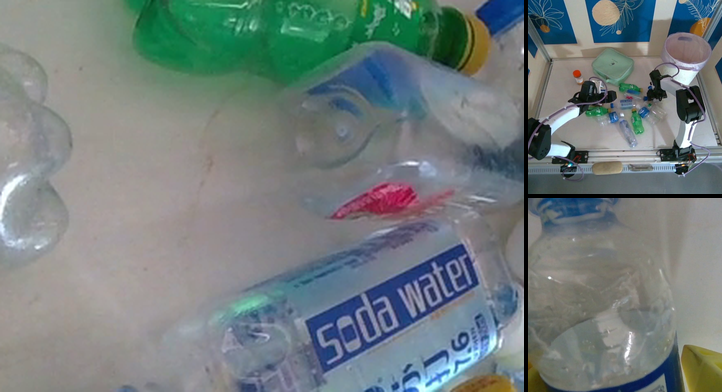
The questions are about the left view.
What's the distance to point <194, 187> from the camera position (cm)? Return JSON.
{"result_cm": 24.1}

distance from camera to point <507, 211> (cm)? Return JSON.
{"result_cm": 32.1}

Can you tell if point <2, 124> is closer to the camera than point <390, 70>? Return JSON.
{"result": true}

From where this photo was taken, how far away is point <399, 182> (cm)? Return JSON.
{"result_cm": 22.7}

